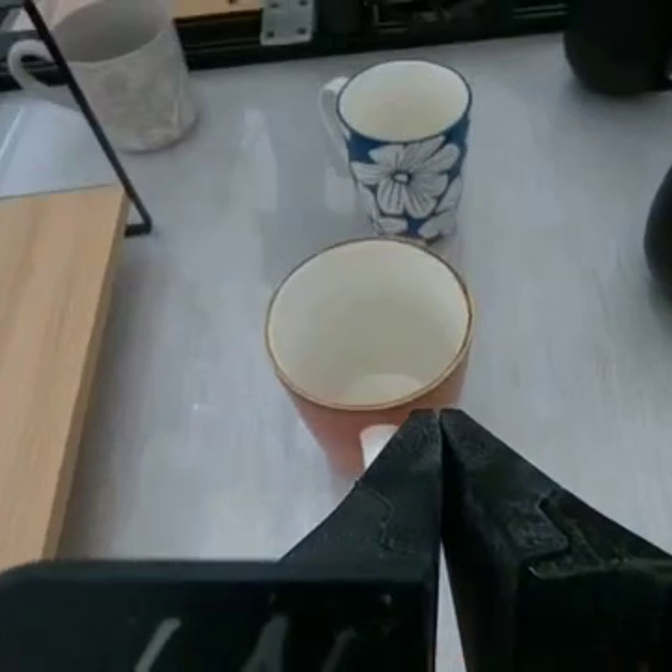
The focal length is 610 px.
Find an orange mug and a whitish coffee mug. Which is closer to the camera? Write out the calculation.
Orange mug: at (372, 307), depth ~ 29.4 cm
Whitish coffee mug: at (392, 109), depth ~ 37.7 cm
Compare the depths: 29.4 < 37.7
Answer: orange mug
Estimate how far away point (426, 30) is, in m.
0.585
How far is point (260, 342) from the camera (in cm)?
41.3
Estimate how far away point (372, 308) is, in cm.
29.4
